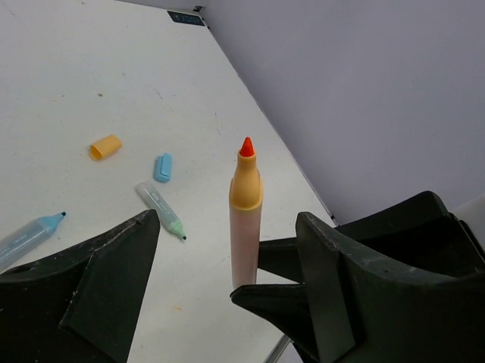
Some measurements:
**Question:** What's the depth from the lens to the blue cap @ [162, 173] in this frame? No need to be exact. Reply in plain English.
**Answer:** That's 45 cm.

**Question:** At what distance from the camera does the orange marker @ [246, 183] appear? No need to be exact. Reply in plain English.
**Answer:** It's roughly 12 cm from the lens.

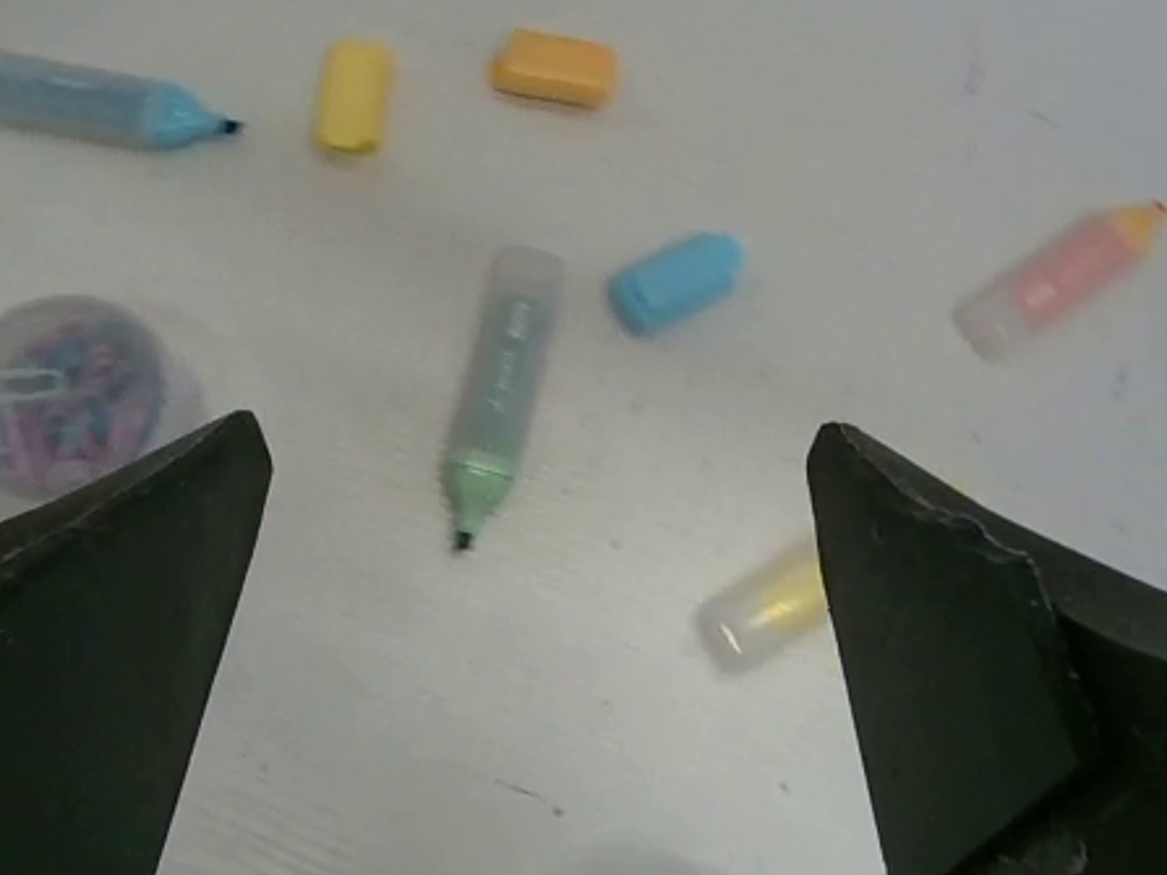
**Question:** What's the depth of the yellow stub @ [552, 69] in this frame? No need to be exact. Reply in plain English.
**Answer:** That's 37 cm.

